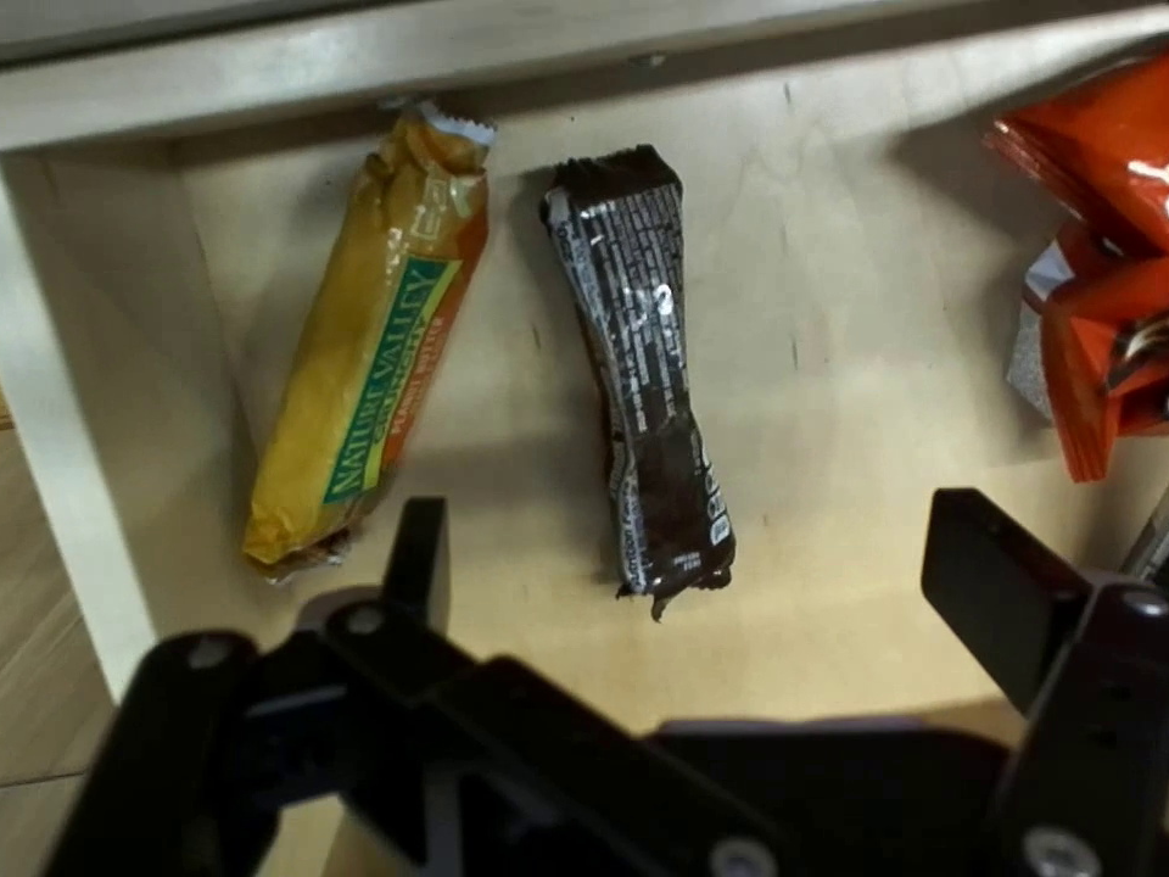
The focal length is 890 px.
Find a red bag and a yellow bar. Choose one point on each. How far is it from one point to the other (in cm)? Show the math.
Red bag: at (1152, 152), depth ≈ 19.4 cm
Yellow bar: at (374, 352), depth ≈ 21.2 cm
Offset across the image ≈ 17.8 cm
Depth offset = 21.2 − 19.4 = 1.8 cm
Distance = √(offset across the image² + depth offset²) = √(17.8² + 1.8²) = 17.9 cm
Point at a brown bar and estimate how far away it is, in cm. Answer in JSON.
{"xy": [648, 390], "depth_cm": 20.0}
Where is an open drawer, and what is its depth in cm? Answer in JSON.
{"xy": [123, 364], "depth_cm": 18.3}
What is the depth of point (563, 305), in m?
0.251
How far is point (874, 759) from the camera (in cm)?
8.9
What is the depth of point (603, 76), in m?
0.231
